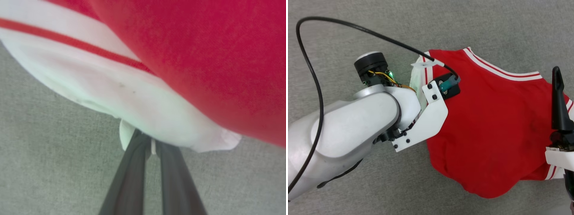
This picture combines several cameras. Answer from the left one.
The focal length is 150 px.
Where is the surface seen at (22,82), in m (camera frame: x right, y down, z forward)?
(-0.068, -0.014, 0.087)

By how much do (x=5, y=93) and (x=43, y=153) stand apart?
1.68 inches

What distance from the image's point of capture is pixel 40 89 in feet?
0.28

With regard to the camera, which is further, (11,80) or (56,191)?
(56,191)

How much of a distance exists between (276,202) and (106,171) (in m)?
0.13

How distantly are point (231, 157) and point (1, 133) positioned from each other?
14.9 cm

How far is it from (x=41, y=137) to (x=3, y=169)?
0.05 meters

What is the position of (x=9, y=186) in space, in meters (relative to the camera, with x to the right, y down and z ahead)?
(-0.103, 0.061, 0.119)

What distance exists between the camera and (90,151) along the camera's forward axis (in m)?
0.10

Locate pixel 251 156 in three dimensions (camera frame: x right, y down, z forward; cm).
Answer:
(6.8, 3.1, 8.3)

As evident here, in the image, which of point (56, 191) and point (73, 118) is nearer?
point (73, 118)

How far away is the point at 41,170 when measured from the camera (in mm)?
106

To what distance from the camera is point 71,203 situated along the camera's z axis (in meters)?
0.11

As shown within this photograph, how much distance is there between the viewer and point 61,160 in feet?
0.33

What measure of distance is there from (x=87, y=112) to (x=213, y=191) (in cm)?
9.7

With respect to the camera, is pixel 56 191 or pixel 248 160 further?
pixel 56 191

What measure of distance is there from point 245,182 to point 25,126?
14.7 cm

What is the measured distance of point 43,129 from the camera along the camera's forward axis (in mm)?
95

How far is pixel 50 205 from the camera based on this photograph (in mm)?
118

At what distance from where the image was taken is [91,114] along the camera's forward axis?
8.6cm

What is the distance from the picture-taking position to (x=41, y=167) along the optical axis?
0.11 m
